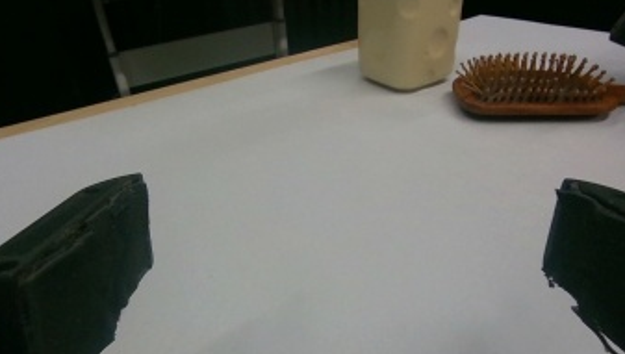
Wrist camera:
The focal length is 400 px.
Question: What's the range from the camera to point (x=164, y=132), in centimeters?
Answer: Point (x=164, y=132) sits about 36.8 centimeters away.

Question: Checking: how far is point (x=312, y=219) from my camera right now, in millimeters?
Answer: Somewhere near 246 millimeters.

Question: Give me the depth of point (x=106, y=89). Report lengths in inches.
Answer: I'd say 66.7 inches.

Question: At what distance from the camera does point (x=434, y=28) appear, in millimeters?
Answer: That's 385 millimeters.

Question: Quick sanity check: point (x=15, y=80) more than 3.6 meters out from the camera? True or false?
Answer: False.

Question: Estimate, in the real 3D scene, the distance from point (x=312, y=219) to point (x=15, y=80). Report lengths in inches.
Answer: Looks like 68.0 inches.

